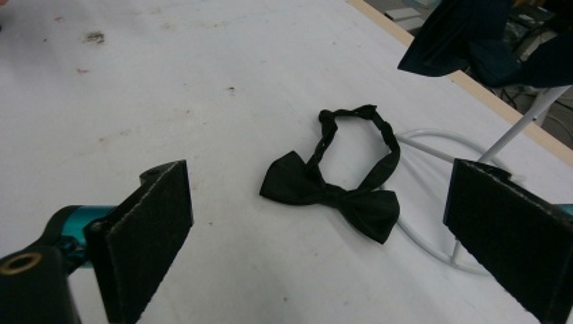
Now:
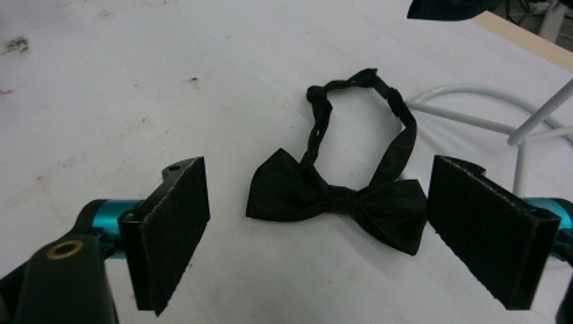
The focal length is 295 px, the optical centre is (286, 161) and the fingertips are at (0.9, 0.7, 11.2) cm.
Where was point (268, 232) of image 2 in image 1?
[274, 210]
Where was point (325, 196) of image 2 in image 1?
[322, 189]
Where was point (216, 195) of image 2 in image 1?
[237, 177]
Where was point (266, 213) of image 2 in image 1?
[276, 195]
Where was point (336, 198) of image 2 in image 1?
[331, 192]
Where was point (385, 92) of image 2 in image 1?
[380, 125]
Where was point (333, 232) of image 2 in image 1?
[323, 219]
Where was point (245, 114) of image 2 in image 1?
[268, 121]
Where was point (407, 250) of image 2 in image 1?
[379, 239]
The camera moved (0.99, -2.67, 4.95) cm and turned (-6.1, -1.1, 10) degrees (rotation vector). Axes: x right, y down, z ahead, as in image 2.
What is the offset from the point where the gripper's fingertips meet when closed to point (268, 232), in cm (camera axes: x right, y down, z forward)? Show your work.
In image 1: (274, 210)
Lens distortion: small
With the camera's turn undone = (274, 210) rotated by (6.1, 1.1, -10) degrees = (286, 179)
Parallax in y = 179 − 232 = -53 px
Pixels from centre = 179 − 161 = 18 px
Depth = (focal length × move down − pixels from centre × move ahead) ÷ parallax = (295 × (-2.67) − 18 × 4.95) ÷ (-53) = (-787.65 − 89.1) ÷ (-53) = -876.75 ÷ (-53) = 16.5 cm
Right of the camera = (x − centre x) × depth ÷ focal length = (268 − 286) × 16.5 ÷ 295 = -1.0 cm
Down from the camera = (y − centre y) × depth ÷ focal length = (232 − 161) × 16.5 ÷ 295 = 4.0 cm
From the fingertips = (right, down, depth) − fingertips = (-1.0, 4.0, 16.5) − (0.9, 0.7, 11.2) = (-1.9, 3.3, 5.3) cm
Between the fingers? no
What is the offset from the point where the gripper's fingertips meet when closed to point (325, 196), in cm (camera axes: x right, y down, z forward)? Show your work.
In image 1: (322, 189)
Lens distortion: small
With the camera's turn undone = (322, 189) rotated by (6.1, 1.1, -10) degrees = (329, 151)
Parallax in y = 151 − 196 = -45 px
Pixels from centre = 151 − 161 = -10 px
Depth = (focal length × move down − pixels from centre × move ahead) ÷ parallax = (295 × (-2.67) − (-10) × 4.95) ÷ (-45) = (-787.65 − (-49.5)) ÷ (-45) = -738.15 ÷ (-45) = 16.4 cm
Right of the camera = (x − centre x) × depth ÷ focal length = (325 − 286) × 16.4 ÷ 295 = 2.2 cm
Down from the camera = (y − centre y) × depth ÷ focal length = (196 − 161) × 16.4 ÷ 295 = 1.9 cm
From the fingertips = (right, down, depth) − fingertips = (2.2, 1.9, 16.4) − (0.9, 0.7, 11.2) = (1.3, 1.2, 5.2) cm
Between the fingers? no
